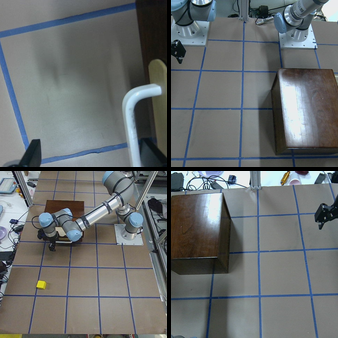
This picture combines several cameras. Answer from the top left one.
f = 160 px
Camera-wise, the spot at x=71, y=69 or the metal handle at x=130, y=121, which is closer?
The metal handle at x=130, y=121 is closer to the camera.
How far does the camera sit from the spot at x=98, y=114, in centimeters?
Maybe 31 cm.
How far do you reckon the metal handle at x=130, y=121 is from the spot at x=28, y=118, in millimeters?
They're about 202 mm apart.
